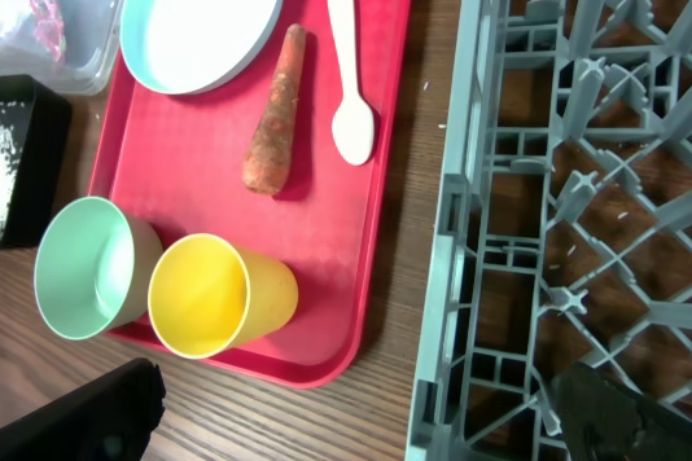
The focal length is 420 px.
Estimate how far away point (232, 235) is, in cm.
35.5
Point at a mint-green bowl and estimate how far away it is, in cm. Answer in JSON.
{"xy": [100, 247], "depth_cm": 39.3}
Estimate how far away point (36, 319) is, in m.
0.430
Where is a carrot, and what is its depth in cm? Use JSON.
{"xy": [267, 161], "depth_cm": 30.9}
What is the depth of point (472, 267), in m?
0.269
